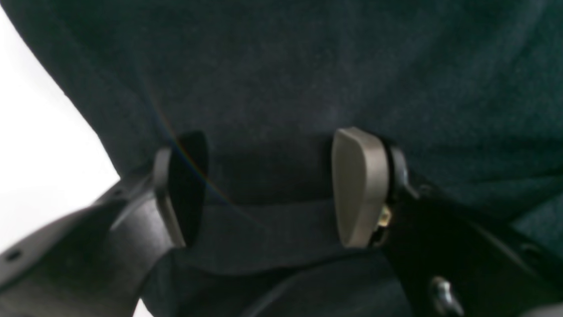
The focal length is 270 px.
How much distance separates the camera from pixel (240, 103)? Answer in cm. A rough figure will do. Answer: Somewhere near 10 cm.
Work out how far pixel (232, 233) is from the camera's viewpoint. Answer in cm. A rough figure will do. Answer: The depth is 12 cm.
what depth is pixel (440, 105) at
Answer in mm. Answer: Somewhere near 109 mm.
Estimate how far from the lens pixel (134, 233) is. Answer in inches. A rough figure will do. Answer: 3 in or so.
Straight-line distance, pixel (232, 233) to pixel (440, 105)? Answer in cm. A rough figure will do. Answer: roughly 10 cm
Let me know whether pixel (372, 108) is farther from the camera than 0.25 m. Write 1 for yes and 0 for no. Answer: 0
